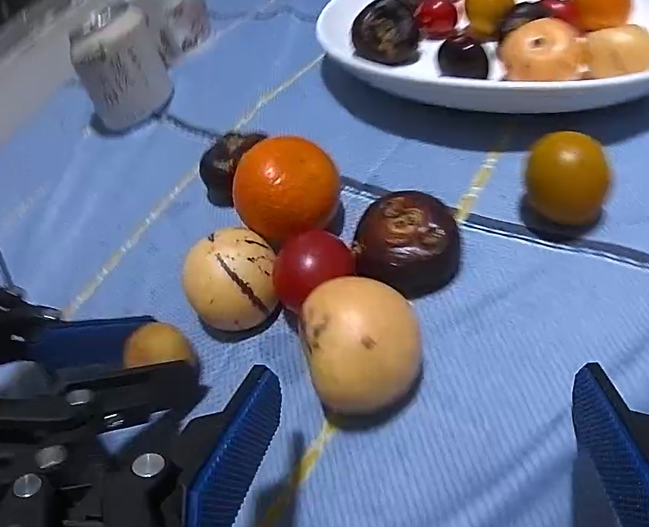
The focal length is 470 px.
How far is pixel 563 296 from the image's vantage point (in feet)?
0.503

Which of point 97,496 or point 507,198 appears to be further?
point 507,198

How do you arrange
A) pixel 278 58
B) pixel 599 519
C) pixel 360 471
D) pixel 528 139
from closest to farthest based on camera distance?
pixel 599 519 < pixel 360 471 < pixel 528 139 < pixel 278 58

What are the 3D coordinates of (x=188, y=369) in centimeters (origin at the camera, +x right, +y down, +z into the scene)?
(-5.0, 3.8, 16.1)

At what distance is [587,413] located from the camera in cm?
9.5

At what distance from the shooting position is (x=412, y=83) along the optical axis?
0.205 m

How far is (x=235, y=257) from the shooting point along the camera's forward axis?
16.9cm

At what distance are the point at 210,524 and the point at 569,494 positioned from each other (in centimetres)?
10.0

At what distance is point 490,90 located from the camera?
0.186 meters

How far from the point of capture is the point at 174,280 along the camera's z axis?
0.215 meters

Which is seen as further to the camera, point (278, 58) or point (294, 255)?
point (278, 58)

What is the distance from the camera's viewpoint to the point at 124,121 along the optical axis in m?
0.325

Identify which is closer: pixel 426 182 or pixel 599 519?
pixel 599 519

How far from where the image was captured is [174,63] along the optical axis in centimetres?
39.1

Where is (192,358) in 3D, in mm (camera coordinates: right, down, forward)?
(-51, 36, 171)

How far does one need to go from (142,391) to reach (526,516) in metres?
0.127

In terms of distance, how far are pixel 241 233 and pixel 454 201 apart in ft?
0.302

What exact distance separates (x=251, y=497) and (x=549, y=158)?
162mm

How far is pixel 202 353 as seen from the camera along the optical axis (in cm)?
18.4

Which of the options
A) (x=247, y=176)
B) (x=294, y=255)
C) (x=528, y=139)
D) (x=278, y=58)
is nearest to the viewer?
(x=294, y=255)

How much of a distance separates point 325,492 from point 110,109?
0.307 metres

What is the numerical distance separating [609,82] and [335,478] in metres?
0.195

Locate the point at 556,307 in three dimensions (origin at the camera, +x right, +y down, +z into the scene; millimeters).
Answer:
(82, 17, 151)
